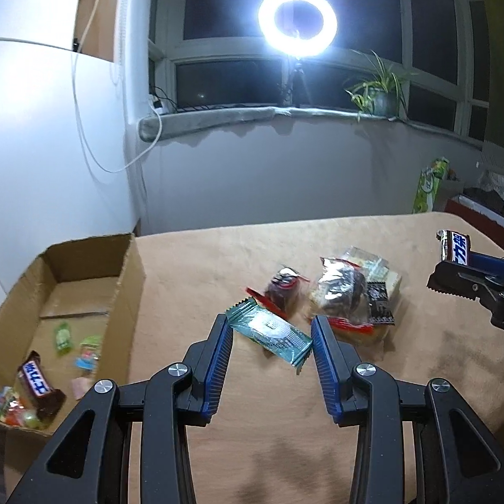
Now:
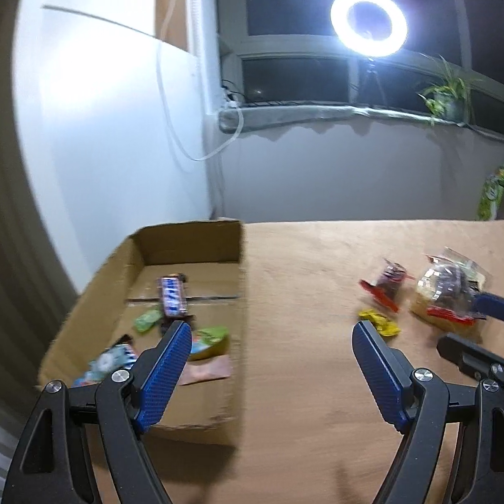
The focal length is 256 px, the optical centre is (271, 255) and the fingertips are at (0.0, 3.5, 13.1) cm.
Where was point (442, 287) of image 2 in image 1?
[332, 293]
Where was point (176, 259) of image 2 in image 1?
[84, 275]
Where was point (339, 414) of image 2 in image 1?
[213, 430]
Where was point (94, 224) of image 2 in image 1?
[5, 244]
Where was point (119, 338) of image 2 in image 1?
[29, 355]
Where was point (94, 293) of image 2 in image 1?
[8, 313]
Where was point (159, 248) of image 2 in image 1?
[67, 265]
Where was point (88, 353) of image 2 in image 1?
[7, 369]
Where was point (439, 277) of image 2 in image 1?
[328, 282]
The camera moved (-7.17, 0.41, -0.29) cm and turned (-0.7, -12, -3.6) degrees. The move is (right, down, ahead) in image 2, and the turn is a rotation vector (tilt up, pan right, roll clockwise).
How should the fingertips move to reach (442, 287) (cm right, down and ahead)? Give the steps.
Match in image 1: (332, 293)
Lens distortion: too large to triangulate
Depth by eye ~ 20.4 cm
Right of the camera ~ 16.4 cm
Down from the camera ~ 3.0 cm
From the fingertips = (right, down, depth) - fingertips = (16.4, 3.0, 20.4) - (0.0, 3.5, 13.1) = (16.4, -0.5, 7.3) cm
Would the fingertips close on that exact spot? no
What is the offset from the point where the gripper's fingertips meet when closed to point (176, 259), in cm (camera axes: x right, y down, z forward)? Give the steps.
Match in image 1: (84, 275)
Lens distortion: too large to triangulate
Depth by eye ~ 34.6 cm
Right of the camera ~ -13.6 cm
Down from the camera ~ 0.5 cm
From the fingertips = (right, down, depth) - fingertips = (-13.6, 0.5, 34.6) - (0.0, 3.5, 13.1) = (-13.6, -3.0, 21.5) cm
Would the fingertips close on that exact spot? no
